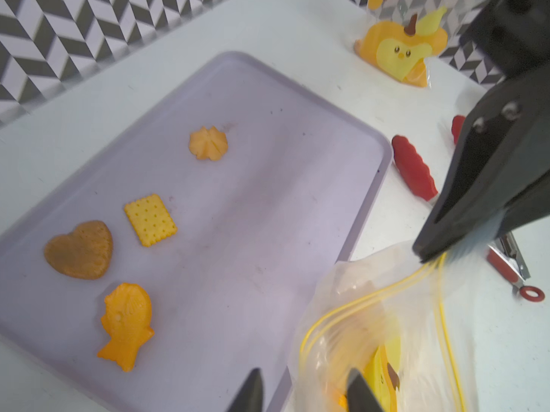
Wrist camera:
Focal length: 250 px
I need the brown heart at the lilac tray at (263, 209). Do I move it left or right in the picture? right
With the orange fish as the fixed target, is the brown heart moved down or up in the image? down
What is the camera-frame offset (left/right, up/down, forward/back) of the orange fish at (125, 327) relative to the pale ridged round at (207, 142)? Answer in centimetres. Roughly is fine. left by 4 / down by 18 / back by 9
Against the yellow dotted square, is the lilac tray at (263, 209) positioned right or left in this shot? right
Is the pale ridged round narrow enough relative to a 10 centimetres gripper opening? yep
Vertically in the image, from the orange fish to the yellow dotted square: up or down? up
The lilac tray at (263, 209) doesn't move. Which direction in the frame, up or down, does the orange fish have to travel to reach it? up
